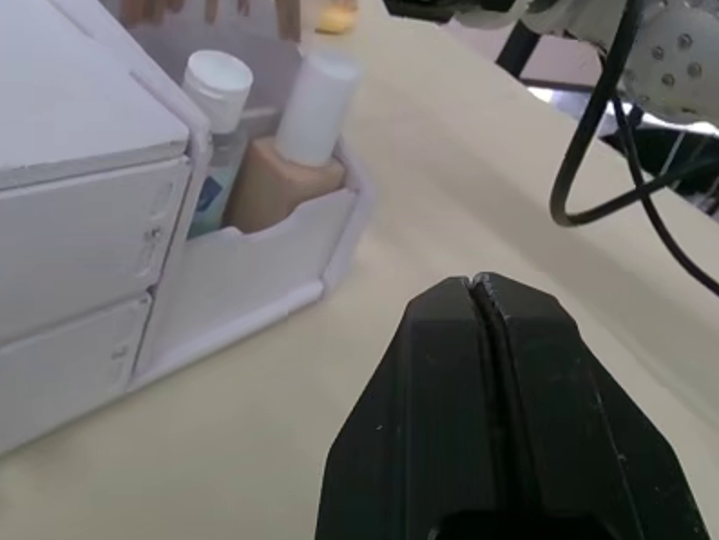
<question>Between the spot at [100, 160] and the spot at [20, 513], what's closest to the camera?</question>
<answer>spot at [100, 160]</answer>
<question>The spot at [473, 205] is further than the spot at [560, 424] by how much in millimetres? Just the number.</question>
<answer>419</answer>
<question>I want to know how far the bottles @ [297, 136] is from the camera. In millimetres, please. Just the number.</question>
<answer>287</answer>
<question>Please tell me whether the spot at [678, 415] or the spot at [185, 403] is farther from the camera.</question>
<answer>spot at [678, 415]</answer>
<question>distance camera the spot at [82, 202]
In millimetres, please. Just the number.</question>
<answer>184</answer>
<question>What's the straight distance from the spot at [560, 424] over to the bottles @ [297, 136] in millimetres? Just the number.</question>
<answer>237</answer>
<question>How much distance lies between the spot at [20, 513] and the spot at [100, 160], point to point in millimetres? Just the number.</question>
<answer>118</answer>
